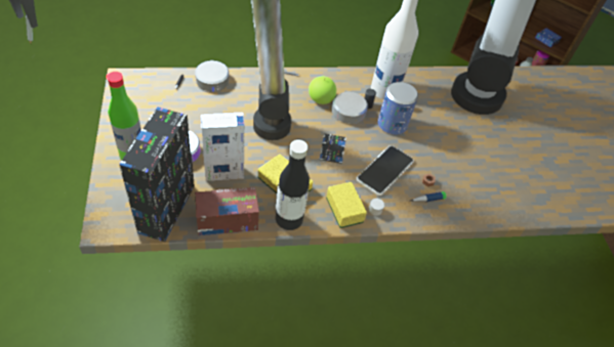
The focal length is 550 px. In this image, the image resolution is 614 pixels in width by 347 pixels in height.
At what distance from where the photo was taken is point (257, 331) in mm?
1920

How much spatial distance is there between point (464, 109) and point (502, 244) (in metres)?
1.030

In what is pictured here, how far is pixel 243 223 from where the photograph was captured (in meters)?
1.108

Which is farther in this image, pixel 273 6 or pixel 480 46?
pixel 480 46

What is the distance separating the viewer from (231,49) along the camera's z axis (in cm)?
286.6

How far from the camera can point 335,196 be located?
1.164 metres

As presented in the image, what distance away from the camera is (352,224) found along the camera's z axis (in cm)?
116.5

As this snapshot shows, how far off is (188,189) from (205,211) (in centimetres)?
10.3

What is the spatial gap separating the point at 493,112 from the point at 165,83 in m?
0.839

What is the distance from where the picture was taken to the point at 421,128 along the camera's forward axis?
4.507ft

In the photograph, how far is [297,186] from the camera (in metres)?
1.035

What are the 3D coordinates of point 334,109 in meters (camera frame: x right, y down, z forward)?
(0.067, -0.158, 1.350)

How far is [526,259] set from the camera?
2227 millimetres

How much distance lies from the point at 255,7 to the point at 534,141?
0.778 m

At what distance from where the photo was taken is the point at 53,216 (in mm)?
2127

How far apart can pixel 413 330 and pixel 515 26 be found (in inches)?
45.67

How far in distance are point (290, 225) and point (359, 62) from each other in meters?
1.919

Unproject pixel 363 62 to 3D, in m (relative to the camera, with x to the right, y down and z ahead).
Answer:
(0.294, -0.579, 2.900)

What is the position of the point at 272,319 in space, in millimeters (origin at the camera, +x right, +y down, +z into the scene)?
(-125, 525, 1952)
